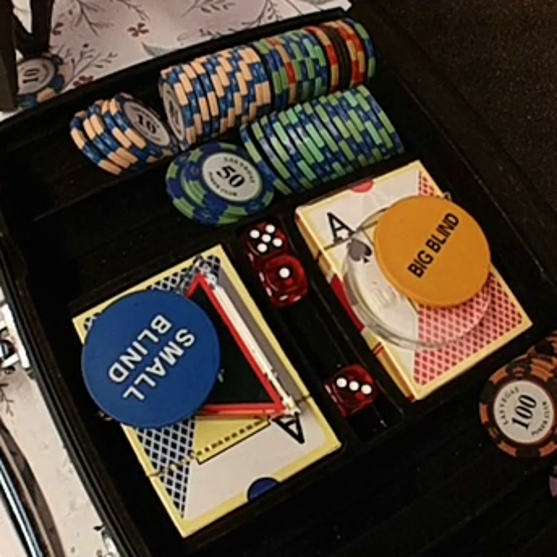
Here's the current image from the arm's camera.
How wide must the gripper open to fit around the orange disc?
around 4.8 centimeters
